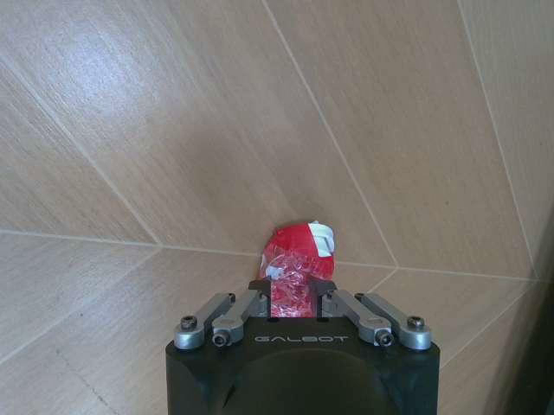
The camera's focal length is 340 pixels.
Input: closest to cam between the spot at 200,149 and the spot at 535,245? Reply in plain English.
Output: The nearer to the camera, of the spot at 200,149 and the spot at 535,245, is the spot at 200,149.
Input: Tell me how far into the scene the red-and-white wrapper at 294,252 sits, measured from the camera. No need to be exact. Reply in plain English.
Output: The red-and-white wrapper at 294,252 is at a depth of 24 cm.
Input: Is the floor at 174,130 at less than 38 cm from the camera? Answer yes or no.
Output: yes
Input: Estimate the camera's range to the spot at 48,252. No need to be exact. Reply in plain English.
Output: From where the picture was taken, the spot at 48,252 is about 21 cm away.
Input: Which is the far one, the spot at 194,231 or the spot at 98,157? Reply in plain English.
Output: Of the pair the spot at 194,231 and the spot at 98,157, the one farther out is the spot at 194,231.
